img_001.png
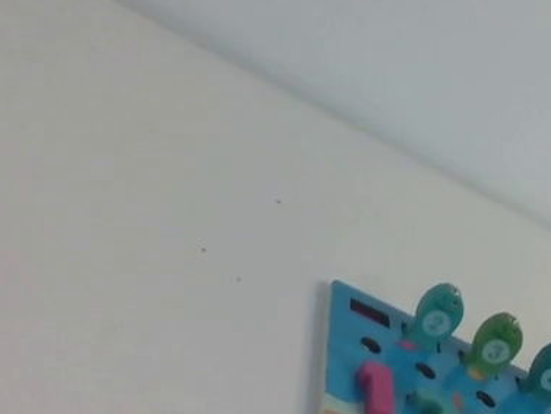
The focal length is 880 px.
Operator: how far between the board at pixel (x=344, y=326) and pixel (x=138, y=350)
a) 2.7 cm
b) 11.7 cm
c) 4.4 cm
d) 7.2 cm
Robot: b) 11.7 cm
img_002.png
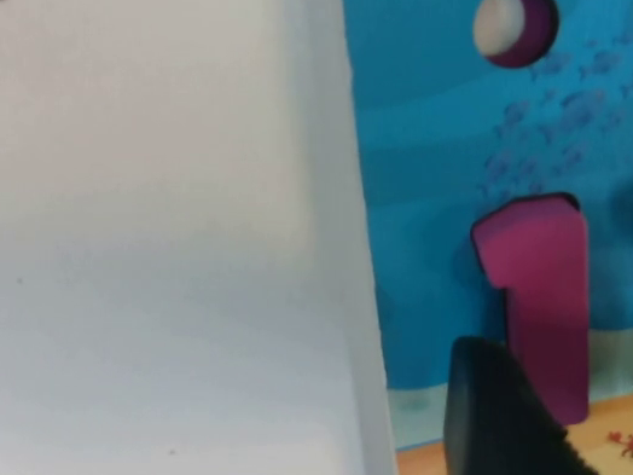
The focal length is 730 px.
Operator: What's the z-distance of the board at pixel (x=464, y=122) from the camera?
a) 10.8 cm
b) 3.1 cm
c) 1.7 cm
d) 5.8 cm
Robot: a) 10.8 cm
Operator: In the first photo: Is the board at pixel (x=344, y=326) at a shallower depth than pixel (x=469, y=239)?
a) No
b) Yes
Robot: b) Yes
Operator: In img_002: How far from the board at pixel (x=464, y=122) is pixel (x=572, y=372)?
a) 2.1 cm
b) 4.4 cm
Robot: b) 4.4 cm
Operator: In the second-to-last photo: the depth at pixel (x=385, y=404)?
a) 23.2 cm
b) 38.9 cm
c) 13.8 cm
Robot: b) 38.9 cm
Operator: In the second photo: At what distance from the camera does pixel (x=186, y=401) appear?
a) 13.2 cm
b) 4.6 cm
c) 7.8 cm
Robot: a) 13.2 cm
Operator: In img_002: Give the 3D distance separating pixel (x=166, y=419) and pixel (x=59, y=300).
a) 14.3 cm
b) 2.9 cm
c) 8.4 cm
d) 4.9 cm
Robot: b) 2.9 cm
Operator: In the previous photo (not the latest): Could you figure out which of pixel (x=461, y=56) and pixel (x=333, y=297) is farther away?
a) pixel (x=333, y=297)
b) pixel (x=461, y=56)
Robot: b) pixel (x=461, y=56)
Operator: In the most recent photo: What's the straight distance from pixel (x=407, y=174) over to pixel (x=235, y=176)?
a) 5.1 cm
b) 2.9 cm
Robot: b) 2.9 cm
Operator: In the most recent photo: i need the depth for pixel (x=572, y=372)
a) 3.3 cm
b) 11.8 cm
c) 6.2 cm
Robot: b) 11.8 cm
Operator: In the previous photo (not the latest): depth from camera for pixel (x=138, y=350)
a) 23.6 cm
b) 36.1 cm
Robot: b) 36.1 cm
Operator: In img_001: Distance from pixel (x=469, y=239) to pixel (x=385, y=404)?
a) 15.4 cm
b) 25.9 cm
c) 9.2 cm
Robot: b) 25.9 cm
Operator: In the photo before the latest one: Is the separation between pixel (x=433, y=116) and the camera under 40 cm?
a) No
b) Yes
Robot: a) No
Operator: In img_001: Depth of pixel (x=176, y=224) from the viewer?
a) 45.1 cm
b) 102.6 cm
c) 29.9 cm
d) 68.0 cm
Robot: a) 45.1 cm
